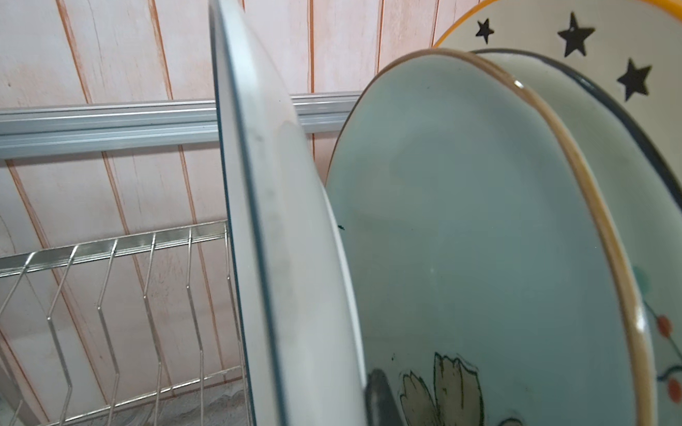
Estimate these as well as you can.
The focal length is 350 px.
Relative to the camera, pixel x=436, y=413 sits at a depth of 0.153 m.
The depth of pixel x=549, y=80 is 0.127 m.
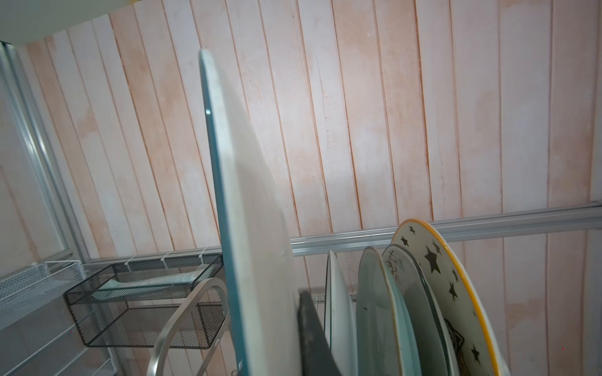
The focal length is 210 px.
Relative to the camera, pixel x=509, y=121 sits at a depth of 0.380 m.
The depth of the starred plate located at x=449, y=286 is 0.168 m.
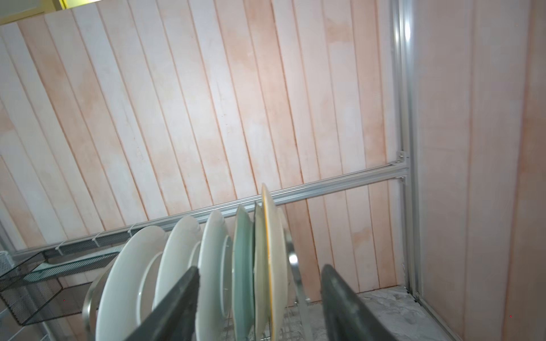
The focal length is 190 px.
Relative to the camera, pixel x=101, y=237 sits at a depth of 0.556 m.
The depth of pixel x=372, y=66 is 0.498 m.
